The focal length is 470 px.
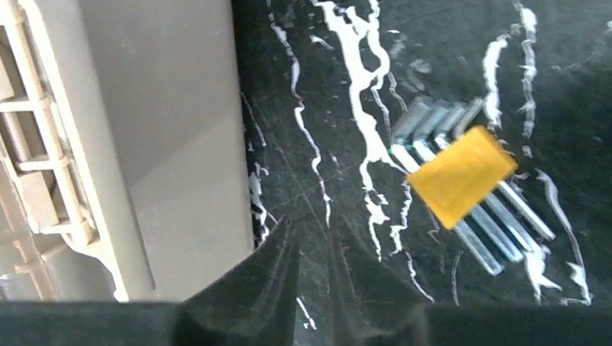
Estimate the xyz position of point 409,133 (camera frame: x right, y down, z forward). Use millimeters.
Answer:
(36, -13, 159)

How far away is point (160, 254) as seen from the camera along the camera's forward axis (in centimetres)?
21.2

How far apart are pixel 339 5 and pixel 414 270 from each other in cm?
10.8

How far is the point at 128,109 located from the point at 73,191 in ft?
0.132

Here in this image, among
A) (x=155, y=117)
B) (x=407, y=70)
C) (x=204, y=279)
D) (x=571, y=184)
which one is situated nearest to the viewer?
(x=571, y=184)

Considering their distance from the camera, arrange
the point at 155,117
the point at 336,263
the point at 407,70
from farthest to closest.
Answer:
the point at 155,117
the point at 407,70
the point at 336,263

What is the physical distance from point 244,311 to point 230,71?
157 millimetres

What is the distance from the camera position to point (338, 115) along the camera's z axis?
18.8 cm

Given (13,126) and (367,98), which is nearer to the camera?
(13,126)

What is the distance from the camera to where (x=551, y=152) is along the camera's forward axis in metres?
0.130

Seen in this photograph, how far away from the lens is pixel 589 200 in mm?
127

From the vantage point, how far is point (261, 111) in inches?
8.88

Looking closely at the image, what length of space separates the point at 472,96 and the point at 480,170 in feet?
0.076

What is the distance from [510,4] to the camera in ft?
0.403

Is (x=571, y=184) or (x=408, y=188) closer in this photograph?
(x=571, y=184)

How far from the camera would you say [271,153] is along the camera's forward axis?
0.764 ft

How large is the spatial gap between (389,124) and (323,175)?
4.9cm

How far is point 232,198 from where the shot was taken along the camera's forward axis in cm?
24.1

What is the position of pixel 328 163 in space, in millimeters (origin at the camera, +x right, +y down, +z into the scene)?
(10, -4, 205)

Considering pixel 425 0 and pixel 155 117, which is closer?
pixel 425 0

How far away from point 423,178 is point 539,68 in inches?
2.03

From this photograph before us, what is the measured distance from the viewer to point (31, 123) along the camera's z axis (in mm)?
140

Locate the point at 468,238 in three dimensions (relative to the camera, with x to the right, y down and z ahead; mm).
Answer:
(55, 22, 155)
